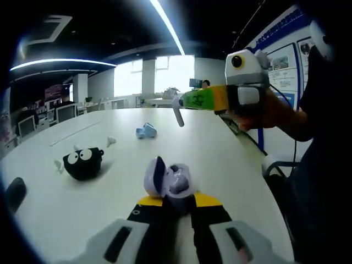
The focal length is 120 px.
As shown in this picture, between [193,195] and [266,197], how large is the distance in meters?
0.108

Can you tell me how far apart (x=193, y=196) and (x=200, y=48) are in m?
4.705

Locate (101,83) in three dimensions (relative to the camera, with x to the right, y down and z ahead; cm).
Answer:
(-402.1, -287.7, 452.2)

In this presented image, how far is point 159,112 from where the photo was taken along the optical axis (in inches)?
26.39

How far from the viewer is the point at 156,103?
2205 millimetres

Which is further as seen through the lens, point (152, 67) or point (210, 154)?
point (152, 67)

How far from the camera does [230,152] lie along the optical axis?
0.729ft

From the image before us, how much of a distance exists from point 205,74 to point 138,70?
2.889m

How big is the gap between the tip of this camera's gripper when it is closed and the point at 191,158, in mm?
85

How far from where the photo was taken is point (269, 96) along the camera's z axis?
0.139 m

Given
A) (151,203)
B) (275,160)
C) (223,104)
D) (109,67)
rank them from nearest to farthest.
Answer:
(151,203), (223,104), (275,160), (109,67)

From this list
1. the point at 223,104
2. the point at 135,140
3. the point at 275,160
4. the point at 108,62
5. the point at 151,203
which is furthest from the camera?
the point at 108,62

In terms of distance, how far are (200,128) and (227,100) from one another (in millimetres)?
259

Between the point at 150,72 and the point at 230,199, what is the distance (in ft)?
17.106

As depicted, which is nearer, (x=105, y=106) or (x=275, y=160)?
(x=275, y=160)

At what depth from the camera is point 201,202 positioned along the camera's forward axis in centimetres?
8.2

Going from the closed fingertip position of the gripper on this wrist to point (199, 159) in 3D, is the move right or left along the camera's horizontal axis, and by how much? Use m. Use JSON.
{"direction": "right", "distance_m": 0.037}

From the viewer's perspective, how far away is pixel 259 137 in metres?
1.863

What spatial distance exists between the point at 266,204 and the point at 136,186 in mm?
168

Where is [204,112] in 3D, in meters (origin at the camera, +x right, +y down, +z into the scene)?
(0.161, -0.174, 0.712)

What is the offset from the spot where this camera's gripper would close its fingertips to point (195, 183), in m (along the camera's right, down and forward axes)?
(0.024, 0.008, 0.019)

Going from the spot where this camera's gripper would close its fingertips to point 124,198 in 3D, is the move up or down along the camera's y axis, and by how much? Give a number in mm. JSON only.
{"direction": "down", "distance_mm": 18}

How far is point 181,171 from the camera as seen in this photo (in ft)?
0.355

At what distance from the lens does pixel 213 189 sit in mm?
134

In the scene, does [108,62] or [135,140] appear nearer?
[135,140]

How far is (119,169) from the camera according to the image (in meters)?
0.161

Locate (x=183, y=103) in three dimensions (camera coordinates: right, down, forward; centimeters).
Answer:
(0.4, -3.5, 10.7)
